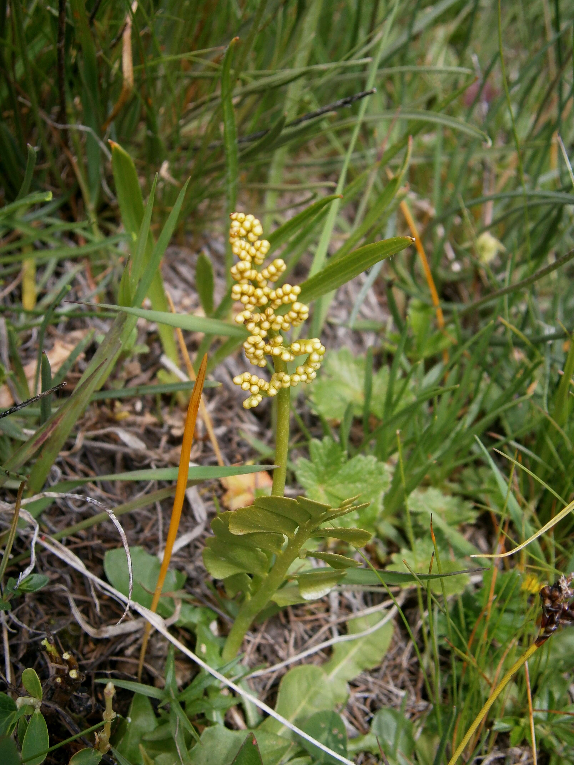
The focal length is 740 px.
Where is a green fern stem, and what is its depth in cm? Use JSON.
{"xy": [293, 545], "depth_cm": 11.8}
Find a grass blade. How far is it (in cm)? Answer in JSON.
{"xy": [228, 145], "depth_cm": 15.5}
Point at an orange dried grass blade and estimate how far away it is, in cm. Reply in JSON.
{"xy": [177, 500], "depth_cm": 12.8}
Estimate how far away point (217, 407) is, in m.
0.184
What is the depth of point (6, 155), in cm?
16.7
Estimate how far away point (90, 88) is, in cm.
16.1
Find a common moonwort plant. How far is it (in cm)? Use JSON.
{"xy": [277, 516], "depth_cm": 11.2}
